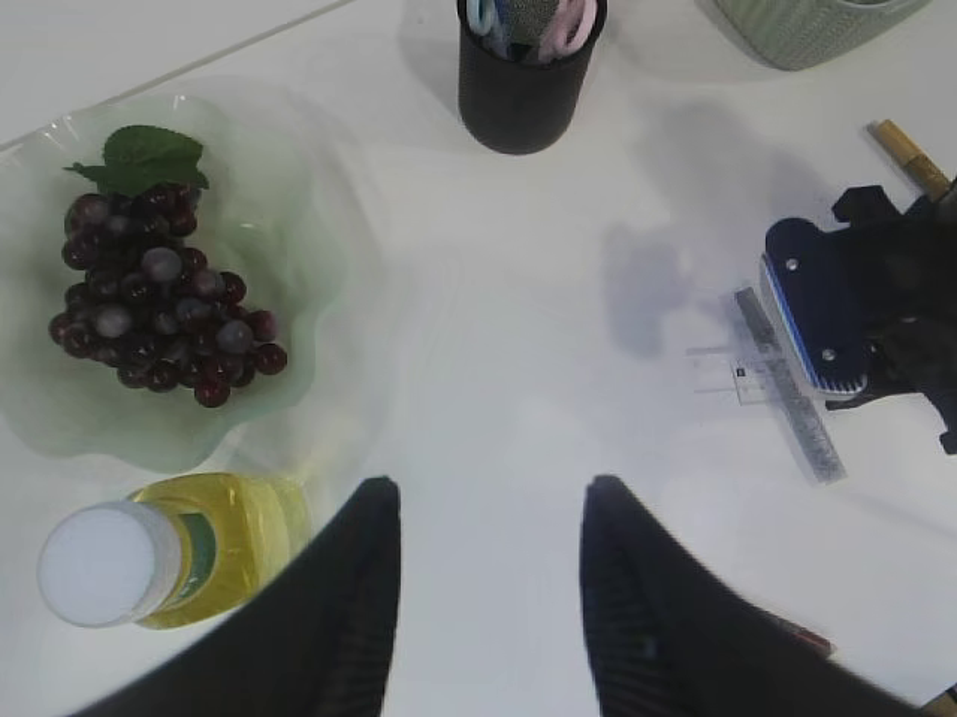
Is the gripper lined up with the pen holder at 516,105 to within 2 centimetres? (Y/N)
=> N.
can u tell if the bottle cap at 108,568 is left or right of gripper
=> Left.
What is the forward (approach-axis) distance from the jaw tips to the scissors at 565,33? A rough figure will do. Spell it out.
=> Thirty-four centimetres.
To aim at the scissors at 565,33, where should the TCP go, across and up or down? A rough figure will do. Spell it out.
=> Four centimetres to the right and eight centimetres up.
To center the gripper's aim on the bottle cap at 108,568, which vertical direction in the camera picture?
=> Down.
